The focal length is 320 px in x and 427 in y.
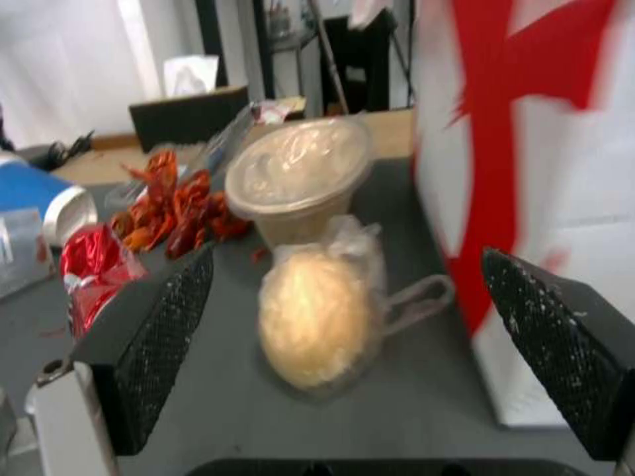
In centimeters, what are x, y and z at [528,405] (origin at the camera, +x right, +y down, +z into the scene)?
(11.6, 6.9, 17.7)

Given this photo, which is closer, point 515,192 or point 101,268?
point 515,192

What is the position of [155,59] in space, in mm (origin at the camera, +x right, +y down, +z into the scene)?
(-387, -316, 751)

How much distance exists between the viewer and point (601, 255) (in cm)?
14.1

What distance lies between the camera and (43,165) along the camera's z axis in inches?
26.76

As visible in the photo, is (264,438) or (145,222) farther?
(145,222)

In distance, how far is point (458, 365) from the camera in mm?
222

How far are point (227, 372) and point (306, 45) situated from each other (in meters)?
2.024

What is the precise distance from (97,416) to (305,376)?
15.4 centimetres

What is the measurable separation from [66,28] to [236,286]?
0.695 meters

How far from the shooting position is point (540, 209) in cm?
14.0

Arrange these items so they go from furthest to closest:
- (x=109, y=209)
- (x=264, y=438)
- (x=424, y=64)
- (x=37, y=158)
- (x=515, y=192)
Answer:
(x=37, y=158)
(x=109, y=209)
(x=424, y=64)
(x=264, y=438)
(x=515, y=192)

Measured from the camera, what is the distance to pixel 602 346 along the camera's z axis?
0.230 feet

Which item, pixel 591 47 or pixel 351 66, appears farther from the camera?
pixel 351 66

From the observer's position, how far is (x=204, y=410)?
22.0 centimetres

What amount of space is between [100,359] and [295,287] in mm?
145

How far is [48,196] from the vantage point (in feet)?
1.304

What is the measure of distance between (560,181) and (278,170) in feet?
1.019

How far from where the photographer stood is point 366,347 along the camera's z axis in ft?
0.708

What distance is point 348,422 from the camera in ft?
0.668

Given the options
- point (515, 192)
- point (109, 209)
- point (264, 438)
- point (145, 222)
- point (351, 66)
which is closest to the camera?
point (515, 192)

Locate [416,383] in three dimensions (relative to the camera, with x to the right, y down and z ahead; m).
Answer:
(0.065, 0.073, 0.217)

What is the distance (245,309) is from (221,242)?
4.45 inches
